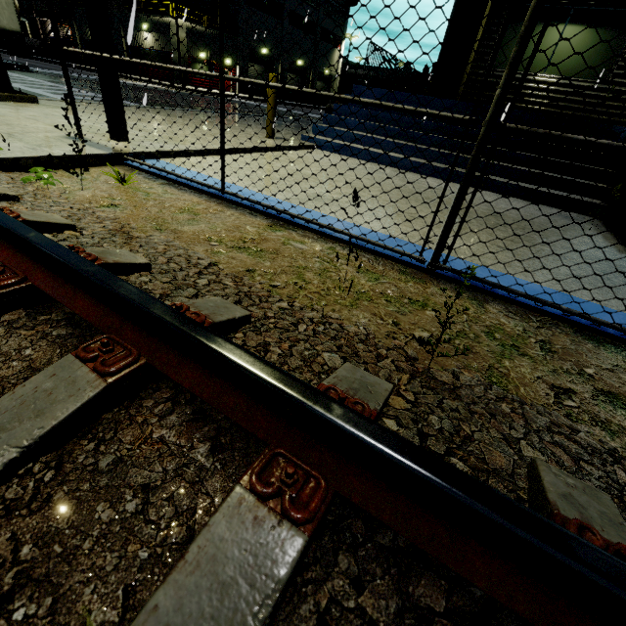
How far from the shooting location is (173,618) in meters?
0.63

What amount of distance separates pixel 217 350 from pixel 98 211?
8.04ft

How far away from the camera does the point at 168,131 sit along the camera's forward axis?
5.85m

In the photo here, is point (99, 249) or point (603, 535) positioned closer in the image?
point (603, 535)

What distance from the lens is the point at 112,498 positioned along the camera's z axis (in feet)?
2.80

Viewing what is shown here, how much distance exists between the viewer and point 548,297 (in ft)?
8.16

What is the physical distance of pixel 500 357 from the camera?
5.94 ft

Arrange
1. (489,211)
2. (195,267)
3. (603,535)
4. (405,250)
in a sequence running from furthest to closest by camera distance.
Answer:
(489,211), (405,250), (195,267), (603,535)

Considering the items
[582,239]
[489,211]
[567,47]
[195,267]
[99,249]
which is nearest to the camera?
[99,249]

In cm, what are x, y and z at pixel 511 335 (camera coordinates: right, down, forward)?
(128, 15, 202)

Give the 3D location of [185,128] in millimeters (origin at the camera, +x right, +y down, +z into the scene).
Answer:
(-2648, -3824, 6492)

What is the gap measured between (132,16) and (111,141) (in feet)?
9.50

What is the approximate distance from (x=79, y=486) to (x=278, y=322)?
3.37 feet

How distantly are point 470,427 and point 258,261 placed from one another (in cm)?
173

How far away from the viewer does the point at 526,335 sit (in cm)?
205

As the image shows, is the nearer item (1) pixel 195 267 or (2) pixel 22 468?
(2) pixel 22 468

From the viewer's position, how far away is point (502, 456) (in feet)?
3.79

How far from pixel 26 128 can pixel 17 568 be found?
566 centimetres

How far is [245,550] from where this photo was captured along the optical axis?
710mm

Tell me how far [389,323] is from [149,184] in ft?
10.4

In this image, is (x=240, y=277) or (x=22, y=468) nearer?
(x=22, y=468)

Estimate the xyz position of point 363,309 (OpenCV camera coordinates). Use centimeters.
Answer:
(32, -2, 201)

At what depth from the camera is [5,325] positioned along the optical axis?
1.31 metres
